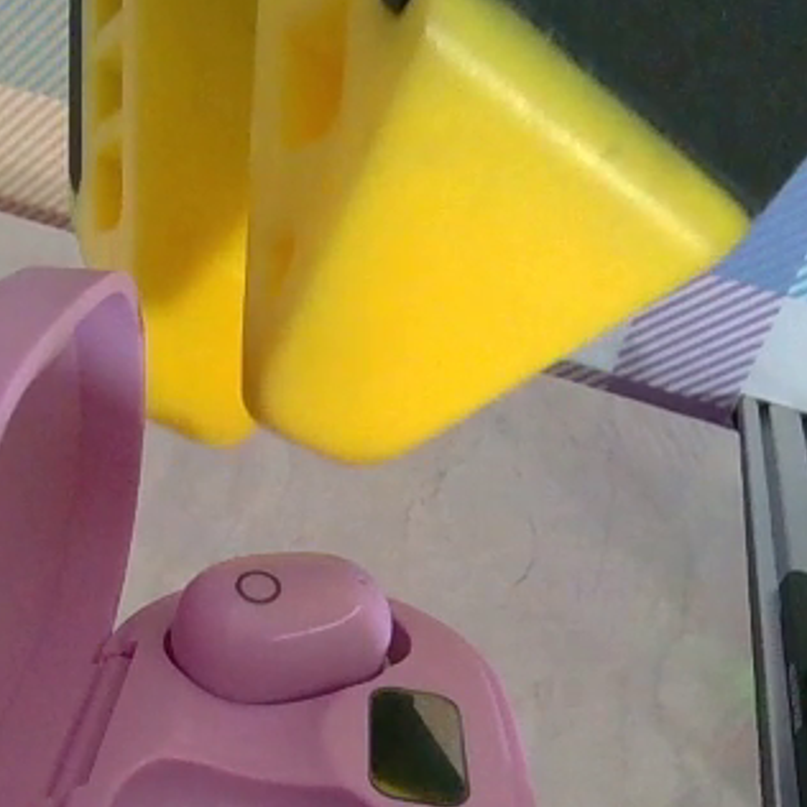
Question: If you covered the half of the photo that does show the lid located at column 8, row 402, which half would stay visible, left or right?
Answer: right

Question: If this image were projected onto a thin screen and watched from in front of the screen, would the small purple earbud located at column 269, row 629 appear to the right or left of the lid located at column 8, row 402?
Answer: right

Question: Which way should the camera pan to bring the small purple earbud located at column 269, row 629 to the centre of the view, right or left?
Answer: left

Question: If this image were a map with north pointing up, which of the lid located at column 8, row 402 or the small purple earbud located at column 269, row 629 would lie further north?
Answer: the lid

